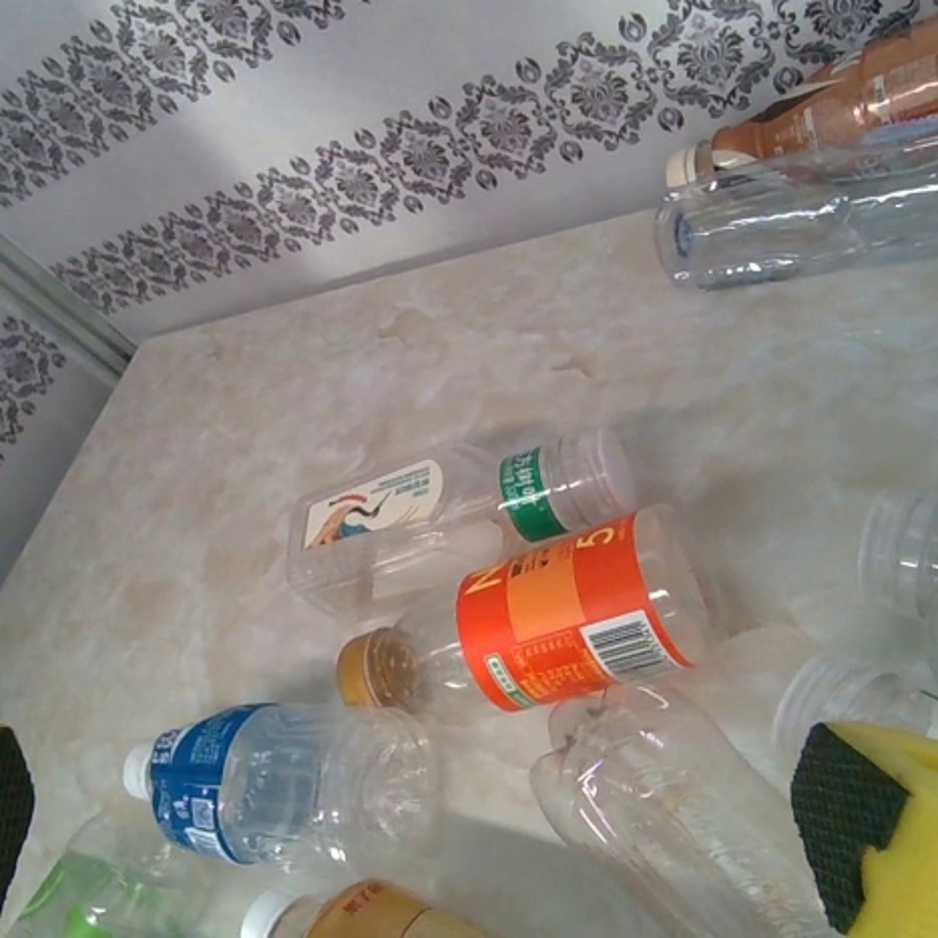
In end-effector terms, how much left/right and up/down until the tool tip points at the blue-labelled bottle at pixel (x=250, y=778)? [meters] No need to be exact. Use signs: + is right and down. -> [-0.07, +0.19]
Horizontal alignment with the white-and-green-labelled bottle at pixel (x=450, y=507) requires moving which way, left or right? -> right
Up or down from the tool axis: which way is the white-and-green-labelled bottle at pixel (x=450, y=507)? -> down
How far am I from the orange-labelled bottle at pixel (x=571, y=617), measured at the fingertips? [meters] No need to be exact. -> 0.19
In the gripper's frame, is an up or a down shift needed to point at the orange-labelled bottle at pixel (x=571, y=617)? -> down
